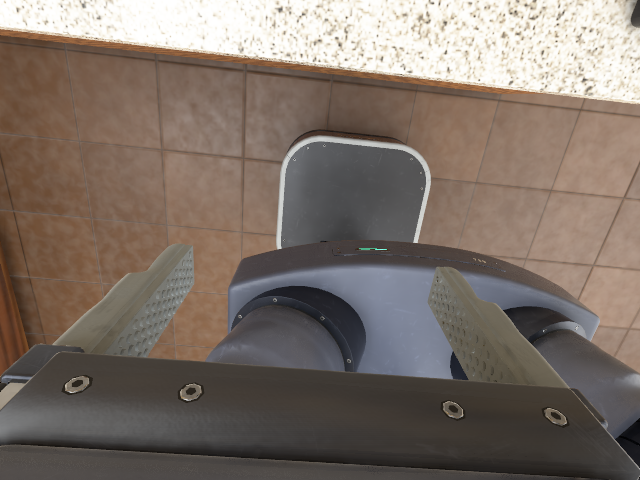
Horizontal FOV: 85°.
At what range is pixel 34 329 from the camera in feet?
5.255

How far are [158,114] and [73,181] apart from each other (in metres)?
0.440

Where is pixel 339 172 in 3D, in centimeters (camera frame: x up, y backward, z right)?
(21.0, -108.5, 6.1)

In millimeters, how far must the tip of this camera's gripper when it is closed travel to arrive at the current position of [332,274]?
243

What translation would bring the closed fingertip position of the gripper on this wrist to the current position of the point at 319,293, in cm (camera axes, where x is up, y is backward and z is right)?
(-4.6, -24.0, 0.2)

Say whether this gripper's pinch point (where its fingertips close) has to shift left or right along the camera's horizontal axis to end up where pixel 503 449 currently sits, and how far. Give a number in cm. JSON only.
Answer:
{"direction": "right", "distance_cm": 3.5}

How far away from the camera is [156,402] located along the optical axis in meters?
0.063

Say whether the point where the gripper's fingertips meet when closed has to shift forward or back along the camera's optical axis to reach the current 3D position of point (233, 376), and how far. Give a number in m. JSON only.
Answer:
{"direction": "back", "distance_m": 0.093}

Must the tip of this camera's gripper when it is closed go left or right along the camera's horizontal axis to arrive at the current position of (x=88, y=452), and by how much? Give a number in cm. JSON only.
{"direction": "left", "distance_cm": 3.3}

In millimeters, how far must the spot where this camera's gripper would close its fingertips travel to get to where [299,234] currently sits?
1003

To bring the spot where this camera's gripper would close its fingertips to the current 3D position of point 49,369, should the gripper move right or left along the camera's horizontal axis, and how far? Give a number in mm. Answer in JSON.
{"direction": "left", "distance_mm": 50}

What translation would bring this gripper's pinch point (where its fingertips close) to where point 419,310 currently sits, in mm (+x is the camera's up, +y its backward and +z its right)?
(-69, -261, 123)

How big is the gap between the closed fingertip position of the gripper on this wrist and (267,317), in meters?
0.220

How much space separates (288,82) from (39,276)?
4.361 feet

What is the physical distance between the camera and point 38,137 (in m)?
1.279

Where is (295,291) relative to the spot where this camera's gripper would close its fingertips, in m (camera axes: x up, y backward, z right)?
(-0.042, -0.234, -0.025)

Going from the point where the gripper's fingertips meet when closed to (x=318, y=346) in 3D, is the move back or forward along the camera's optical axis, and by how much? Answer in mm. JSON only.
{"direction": "forward", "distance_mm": 189}

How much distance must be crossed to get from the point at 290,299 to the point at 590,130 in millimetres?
1445

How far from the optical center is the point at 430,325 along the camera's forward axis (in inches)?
17.02

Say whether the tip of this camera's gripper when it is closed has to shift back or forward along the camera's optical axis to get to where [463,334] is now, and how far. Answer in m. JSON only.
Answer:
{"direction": "back", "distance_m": 0.035}
